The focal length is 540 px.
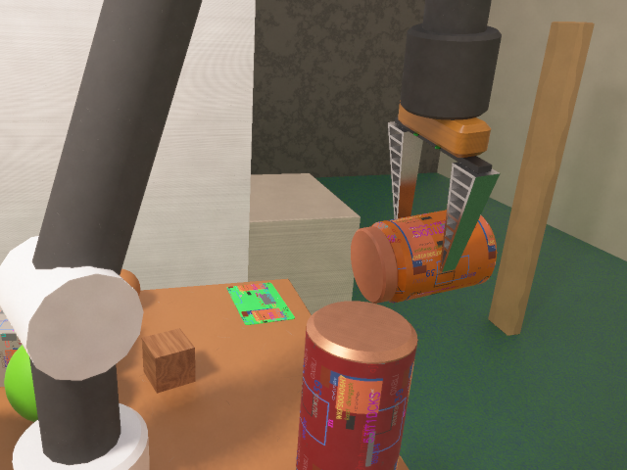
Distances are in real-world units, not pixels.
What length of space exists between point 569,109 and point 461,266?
4.889 feet

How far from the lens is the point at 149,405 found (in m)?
0.424

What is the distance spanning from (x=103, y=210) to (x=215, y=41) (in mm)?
575

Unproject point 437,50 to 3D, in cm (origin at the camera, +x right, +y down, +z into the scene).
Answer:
(9.1, -13.6, 40.6)

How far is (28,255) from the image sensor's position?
297 millimetres

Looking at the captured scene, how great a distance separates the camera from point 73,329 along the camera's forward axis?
276 mm

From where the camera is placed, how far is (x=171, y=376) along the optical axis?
441 millimetres

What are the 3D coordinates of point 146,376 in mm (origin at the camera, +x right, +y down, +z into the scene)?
(-142, 121, 458)

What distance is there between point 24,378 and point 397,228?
0.321 metres

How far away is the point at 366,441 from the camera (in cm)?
31.8

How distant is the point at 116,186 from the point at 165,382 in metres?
0.219

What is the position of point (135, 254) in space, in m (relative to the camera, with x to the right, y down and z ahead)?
(-0.286, 0.031, 0.863)

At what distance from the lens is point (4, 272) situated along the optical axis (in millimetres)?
298

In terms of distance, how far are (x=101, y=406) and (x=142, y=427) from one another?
0.157 ft

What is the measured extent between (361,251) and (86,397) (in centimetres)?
28.2

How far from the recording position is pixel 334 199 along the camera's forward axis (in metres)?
1.930

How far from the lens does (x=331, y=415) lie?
31.6 cm

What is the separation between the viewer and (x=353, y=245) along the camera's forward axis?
0.530 metres
